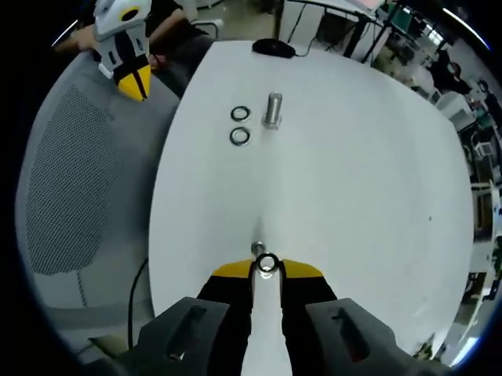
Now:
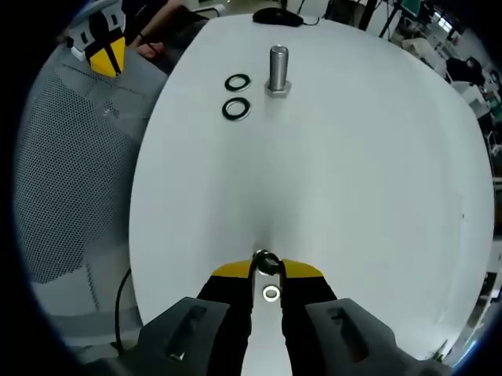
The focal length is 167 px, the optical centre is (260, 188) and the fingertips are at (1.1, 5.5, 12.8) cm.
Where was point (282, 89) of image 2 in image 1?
[275, 123]
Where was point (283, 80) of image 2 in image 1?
[277, 116]
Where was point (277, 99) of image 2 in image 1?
[271, 130]
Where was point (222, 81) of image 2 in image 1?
[228, 112]
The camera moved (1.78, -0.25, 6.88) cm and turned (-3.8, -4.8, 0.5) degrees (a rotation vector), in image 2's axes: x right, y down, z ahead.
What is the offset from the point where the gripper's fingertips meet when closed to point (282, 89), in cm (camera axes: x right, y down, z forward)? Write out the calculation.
Same point in image 1: (275, 123)
Lens distortion: too large to triangulate
Depth by eye ≈ 17.5 cm
Right of the camera ≈ 2.7 cm
Down from the camera ≈ -12.0 cm
Offset = (right, down, depth) − fingertips = (2.7, -12.0, 17.5) − (1.1, 5.5, 12.8) = (1.6, -17.5, 4.7) cm
If I closed now, would that point be between the fingertips? no
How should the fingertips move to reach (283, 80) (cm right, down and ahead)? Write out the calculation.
Same point in image 1: (277, 116)
Lens distortion: too large to triangulate
Depth by eye ≈ 16.2 cm
Right of the camera ≈ 2.7 cm
Down from the camera ≈ -12.6 cm
Offset = (right, down, depth) − fingertips = (2.7, -12.6, 16.2) − (1.1, 5.5, 12.8) = (1.6, -18.1, 3.4) cm
If I closed now, would that point be between the fingertips? no
